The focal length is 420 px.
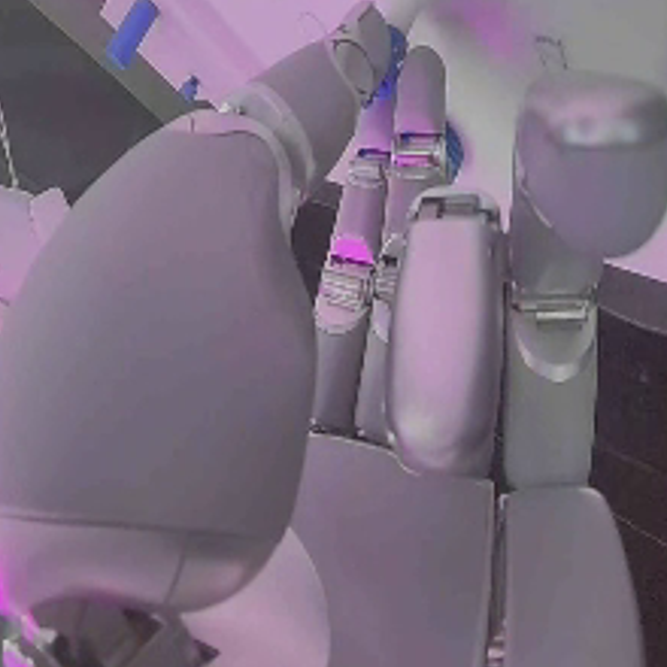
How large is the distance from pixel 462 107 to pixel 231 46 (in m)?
0.128

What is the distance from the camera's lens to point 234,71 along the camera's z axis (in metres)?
0.208

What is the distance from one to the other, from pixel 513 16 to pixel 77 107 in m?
1.061

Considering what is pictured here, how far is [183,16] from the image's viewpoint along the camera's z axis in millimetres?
180

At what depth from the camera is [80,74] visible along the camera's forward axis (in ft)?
2.562

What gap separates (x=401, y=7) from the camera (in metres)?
0.112

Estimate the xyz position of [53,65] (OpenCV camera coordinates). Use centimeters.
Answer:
(-67.2, -48.3, 73.7)

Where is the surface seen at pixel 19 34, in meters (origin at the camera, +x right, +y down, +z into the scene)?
(-0.728, -0.516, 0.655)

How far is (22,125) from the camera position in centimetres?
77.8

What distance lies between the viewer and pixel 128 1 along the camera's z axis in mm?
218

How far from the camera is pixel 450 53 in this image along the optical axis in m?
0.119

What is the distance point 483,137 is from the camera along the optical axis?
0.149 metres

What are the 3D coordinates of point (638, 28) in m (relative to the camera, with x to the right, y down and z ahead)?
(0.078, -0.052, 0.074)

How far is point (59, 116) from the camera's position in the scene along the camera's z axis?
0.809 metres
